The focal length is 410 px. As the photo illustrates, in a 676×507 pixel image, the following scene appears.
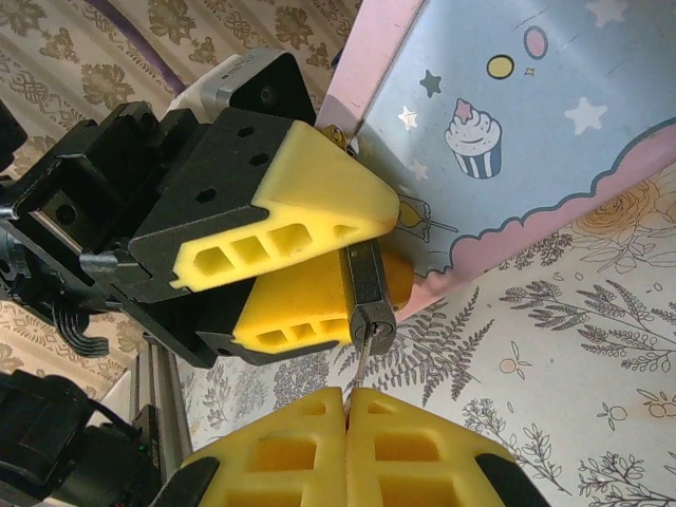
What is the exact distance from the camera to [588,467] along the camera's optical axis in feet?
0.507

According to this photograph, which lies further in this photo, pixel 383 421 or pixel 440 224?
pixel 440 224

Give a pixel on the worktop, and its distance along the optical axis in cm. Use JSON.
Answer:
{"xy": [570, 370], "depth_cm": 18.1}

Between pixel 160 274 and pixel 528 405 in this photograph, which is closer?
pixel 160 274

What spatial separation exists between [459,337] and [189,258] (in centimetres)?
17.2

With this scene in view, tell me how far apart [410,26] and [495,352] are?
17.1 centimetres

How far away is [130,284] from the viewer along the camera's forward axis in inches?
4.64

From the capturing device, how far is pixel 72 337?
0.519 feet

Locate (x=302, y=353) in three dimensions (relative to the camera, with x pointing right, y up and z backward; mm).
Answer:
(-15, -38, -157)

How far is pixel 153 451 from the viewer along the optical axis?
0.406 meters

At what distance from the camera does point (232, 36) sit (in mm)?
662

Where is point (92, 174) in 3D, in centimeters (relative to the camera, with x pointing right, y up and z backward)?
(-7.3, 2.3, -12.0)

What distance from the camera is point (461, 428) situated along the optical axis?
7.2 cm

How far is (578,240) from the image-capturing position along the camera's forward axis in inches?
8.68

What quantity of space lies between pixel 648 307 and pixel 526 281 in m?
0.061

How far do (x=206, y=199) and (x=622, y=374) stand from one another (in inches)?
6.80

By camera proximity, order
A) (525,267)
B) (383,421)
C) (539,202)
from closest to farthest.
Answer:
(383,421), (539,202), (525,267)

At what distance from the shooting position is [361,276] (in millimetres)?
111
